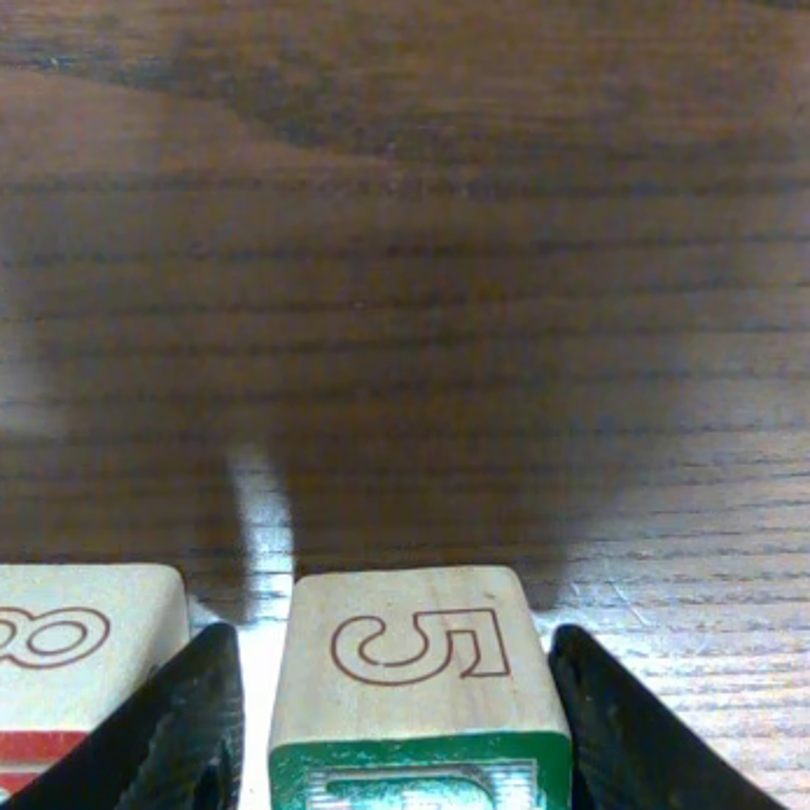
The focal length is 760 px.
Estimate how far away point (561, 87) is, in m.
0.08
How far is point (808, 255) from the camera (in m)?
0.09
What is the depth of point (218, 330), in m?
0.09
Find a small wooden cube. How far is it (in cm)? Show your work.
Position in the image: (419, 724)
Endpoints: (278, 694), (556, 694)
Size in the image = 556 − 278 = 278 px
True size ≈ 2.9 cm
Distance from the camera = focal length × true size / size in the image = 760 × 2.9 / 278 = 7.9 cm
